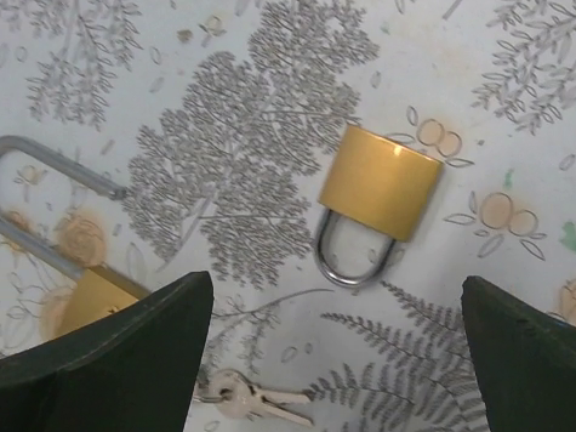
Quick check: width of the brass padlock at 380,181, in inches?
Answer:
1.4
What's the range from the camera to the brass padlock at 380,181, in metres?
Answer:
0.166
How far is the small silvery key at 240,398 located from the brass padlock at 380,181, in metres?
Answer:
0.110
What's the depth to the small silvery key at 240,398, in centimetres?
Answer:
20.0
